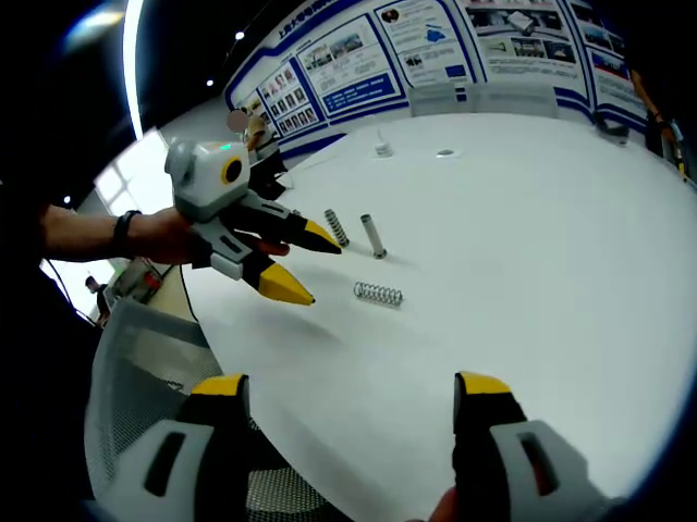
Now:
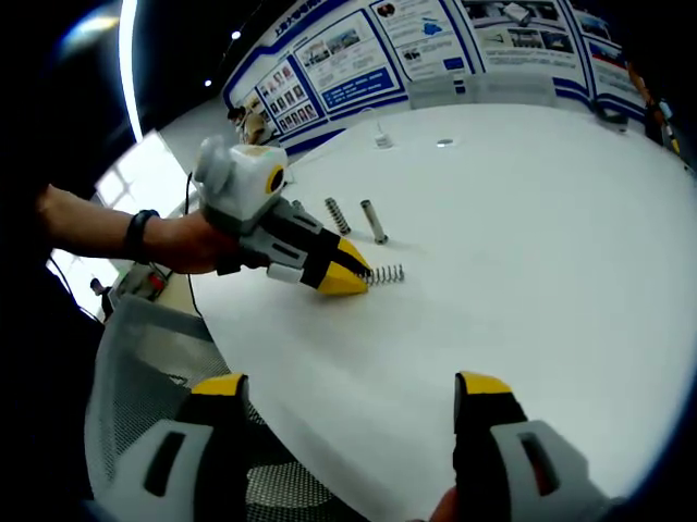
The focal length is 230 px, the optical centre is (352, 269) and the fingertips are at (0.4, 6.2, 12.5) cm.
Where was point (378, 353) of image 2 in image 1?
[376, 362]
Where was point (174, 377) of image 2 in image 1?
[170, 383]
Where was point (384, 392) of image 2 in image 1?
[381, 397]
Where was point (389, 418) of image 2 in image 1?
[385, 422]
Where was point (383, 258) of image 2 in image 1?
[382, 271]
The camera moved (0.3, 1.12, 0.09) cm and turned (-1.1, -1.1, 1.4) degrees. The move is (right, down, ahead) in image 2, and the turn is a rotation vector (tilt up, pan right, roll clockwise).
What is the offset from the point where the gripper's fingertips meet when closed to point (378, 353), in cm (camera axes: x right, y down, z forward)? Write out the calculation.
Match in image 1: (376, 362)
Lens distortion: too large to triangulate
Estimated depth ≈ 18.0 cm
Right of the camera ≈ 2.2 cm
Down from the camera ≈ 7.0 cm
Offset = (right, down, depth) − fingertips = (2.2, 7.0, 18.0) − (0.4, 6.2, 12.5) = (1.8, 0.8, 5.5) cm
If I closed now, would that point be between the fingertips? no
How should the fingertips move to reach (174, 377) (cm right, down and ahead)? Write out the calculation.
Match in image 1: (170, 383)
Lens distortion: too large to triangulate
Estimated depth ≈ 20.4 cm
Right of the camera ≈ -22.9 cm
Down from the camera ≈ 14.0 cm
Offset = (right, down, depth) − fingertips = (-22.9, 14.0, 20.4) − (0.4, 6.2, 12.5) = (-23.3, 7.8, 7.9) cm
If I closed now, would that point be between the fingertips? no
